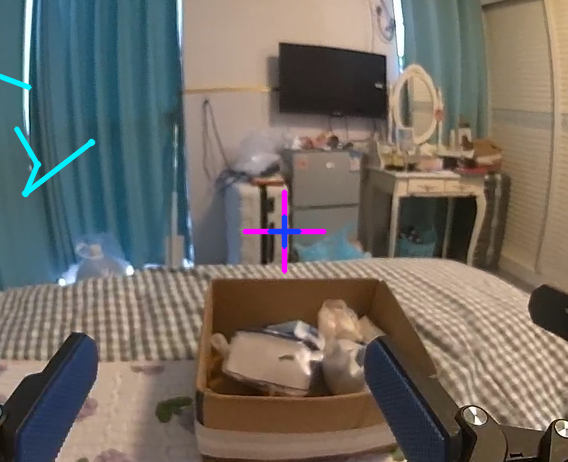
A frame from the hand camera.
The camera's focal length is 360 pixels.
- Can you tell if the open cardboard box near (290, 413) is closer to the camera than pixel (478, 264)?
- yes
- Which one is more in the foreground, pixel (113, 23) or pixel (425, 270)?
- When pixel (113, 23) and pixel (425, 270) are compared by distance to the camera, the closer is pixel (425, 270).
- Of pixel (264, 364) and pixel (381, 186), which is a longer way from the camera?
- Of pixel (264, 364) and pixel (381, 186), the one with the larger depth is pixel (381, 186).
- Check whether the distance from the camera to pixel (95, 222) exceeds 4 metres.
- no
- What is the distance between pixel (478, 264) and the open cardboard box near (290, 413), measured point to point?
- Between pixel (478, 264) and the open cardboard box near (290, 413), the distance is 2.43 metres.
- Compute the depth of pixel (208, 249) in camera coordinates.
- Pixel (208, 249) sits 2.22 metres from the camera.
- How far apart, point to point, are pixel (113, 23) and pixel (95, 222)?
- A straight line from pixel (113, 23) to pixel (95, 222) would be 1.25 metres long.
